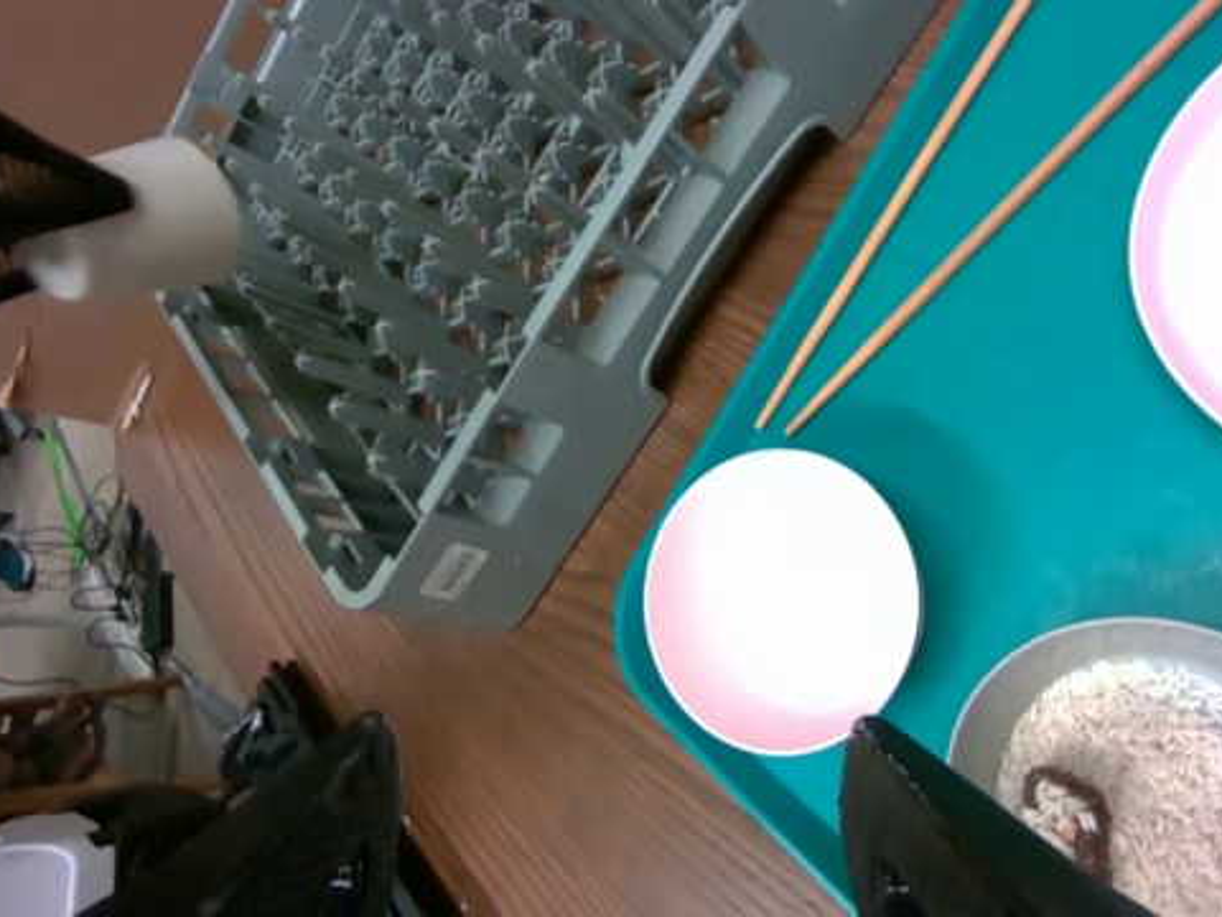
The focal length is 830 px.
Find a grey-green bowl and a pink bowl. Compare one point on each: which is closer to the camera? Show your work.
Grey-green bowl: at (1197, 765), depth ≈ 26.7 cm
Pink bowl: at (782, 599), depth ≈ 37.1 cm
Compare the depths: 26.7 < 37.1
Closer to the camera: grey-green bowl
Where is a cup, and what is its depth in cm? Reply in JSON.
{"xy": [141, 217], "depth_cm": 39.0}
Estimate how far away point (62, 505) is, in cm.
282.7
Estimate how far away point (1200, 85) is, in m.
0.31
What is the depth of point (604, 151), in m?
0.48
